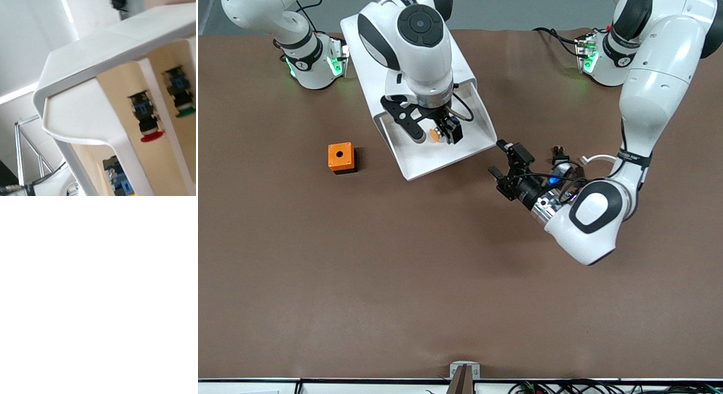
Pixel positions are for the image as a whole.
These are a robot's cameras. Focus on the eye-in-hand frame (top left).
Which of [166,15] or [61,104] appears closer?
[61,104]

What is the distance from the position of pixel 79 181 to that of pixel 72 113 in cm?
14.2

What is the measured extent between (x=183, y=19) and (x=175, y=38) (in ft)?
0.14

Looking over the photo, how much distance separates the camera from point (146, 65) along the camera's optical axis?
335 mm

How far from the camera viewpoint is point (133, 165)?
205 mm

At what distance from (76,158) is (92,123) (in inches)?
5.66

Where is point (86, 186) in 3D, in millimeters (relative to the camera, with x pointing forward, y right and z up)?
(367, -14, -115)

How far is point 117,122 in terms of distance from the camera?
0.22 metres

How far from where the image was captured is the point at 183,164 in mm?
381

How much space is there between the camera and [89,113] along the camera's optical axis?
0.810ft

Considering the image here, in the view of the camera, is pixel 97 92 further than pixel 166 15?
No

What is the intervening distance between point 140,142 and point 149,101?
0.248ft

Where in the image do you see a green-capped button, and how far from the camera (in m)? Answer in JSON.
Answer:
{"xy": [184, 103], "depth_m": 0.433}

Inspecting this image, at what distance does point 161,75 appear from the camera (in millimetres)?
438

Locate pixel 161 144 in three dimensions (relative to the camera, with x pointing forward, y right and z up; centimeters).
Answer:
(45.2, 10.4, -7.6)

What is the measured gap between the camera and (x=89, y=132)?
0.705 ft

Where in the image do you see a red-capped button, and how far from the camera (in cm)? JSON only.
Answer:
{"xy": [149, 128], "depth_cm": 43.2}

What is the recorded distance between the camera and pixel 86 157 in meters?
0.40

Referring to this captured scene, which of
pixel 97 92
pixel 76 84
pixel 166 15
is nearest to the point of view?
pixel 97 92
